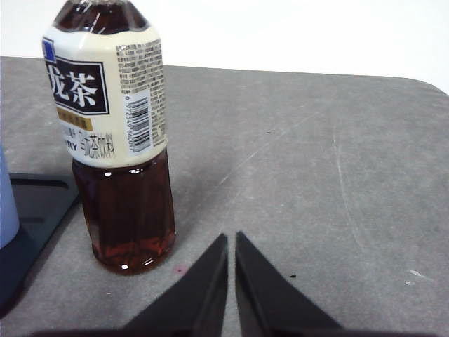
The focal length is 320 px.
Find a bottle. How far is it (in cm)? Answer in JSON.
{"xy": [103, 55], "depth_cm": 15.3}
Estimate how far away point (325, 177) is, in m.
0.365
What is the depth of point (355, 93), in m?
0.605
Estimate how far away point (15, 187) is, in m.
0.314
